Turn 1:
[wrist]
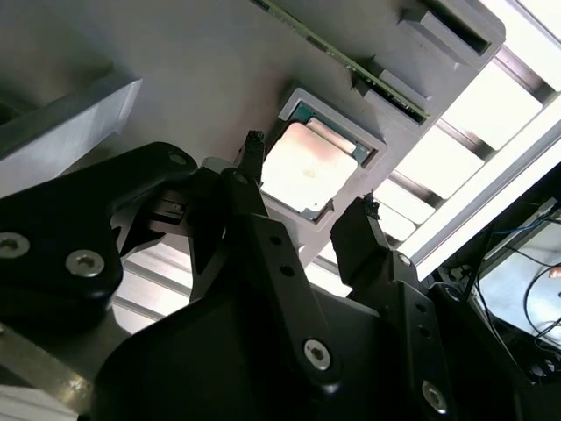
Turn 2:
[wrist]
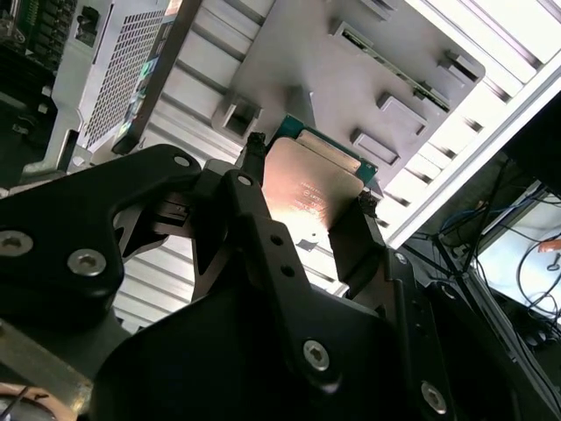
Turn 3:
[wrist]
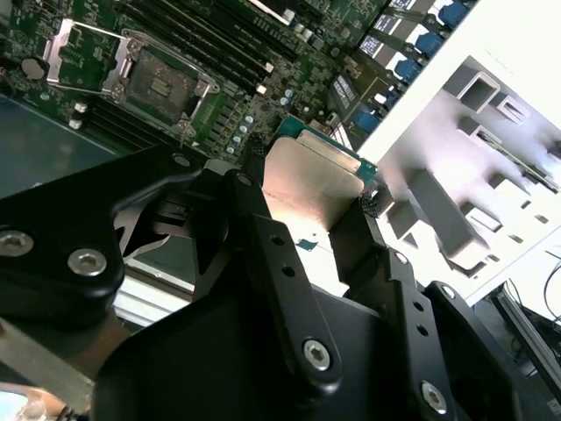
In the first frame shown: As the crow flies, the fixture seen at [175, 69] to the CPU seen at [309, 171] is 8.5 centimeters.
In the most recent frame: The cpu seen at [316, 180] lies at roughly 14.2 centimeters from the camera.
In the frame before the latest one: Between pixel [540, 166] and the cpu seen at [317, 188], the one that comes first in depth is the cpu seen at [317, 188].
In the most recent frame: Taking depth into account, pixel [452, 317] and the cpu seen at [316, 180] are 6.9 centimeters apart.
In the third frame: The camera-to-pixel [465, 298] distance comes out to 53.6 centimeters.
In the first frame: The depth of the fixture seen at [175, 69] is 17.3 centimeters.
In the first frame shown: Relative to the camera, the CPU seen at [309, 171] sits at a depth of 18.5 centimeters.
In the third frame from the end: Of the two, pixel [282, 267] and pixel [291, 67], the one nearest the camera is pixel [282, 267].
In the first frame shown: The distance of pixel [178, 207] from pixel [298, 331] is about 5.7 centimeters.
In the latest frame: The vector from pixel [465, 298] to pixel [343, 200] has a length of 49.2 centimeters.
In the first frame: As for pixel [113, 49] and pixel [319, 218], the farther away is pixel [319, 218].
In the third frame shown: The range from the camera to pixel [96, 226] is 7.1 centimeters.
